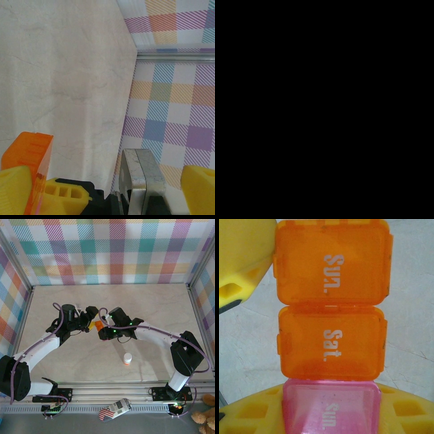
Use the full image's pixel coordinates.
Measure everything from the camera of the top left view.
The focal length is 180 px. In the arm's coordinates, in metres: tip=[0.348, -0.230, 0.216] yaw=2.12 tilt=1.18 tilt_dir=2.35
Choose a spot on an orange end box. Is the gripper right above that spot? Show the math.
Orange end box: at (28, 150)
Spot straight below the gripper: (44, 159)
Error right in the image: about -0.004 m
Error up in the image: about 0.006 m
Image right, in the arm's axes = (cos(yaw), sin(yaw)) = (cos(2.12), sin(2.12)) = (-0.522, 0.853)
Image up, in the arm's axes = (-sin(yaw), cos(yaw)) = (-0.853, -0.522)
Move = error right * image right + error up * image up = -0.004 * (-0.522, 0.853) + 0.006 * (-0.853, -0.522) = (-0.003, -0.007) m
New position = tip + move = (0.348, -0.230) + (-0.003, -0.007) = (0.345, -0.237) m
Length of the move = sqrt((-0.003)^2 + (-0.007)^2) = 0.008 m
Lined up (within 0.02 m)? 0.008 < 0.02, so yes
